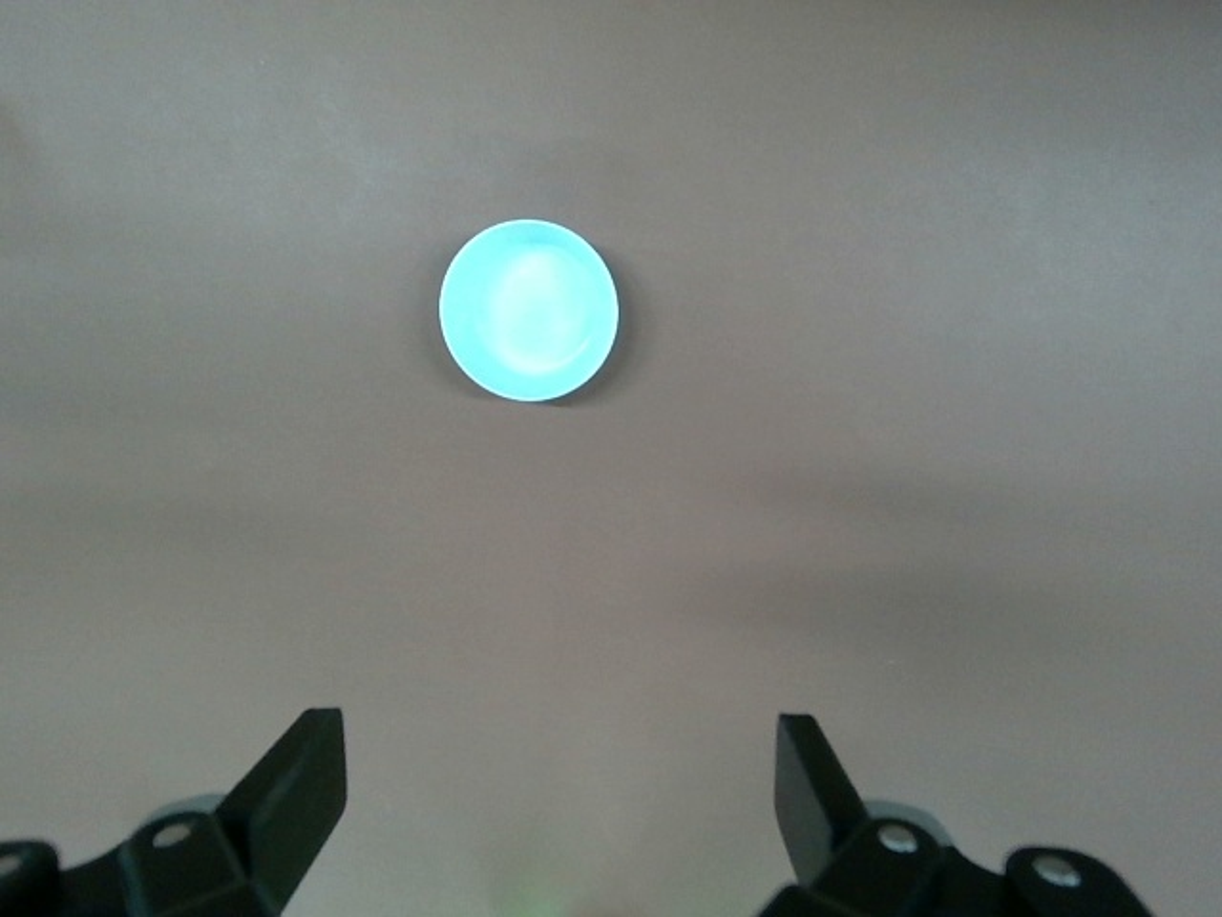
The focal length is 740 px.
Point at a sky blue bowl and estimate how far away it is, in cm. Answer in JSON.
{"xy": [527, 291], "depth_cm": 53.3}
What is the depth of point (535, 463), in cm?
56.2
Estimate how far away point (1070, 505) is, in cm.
56.3
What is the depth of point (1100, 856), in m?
0.62
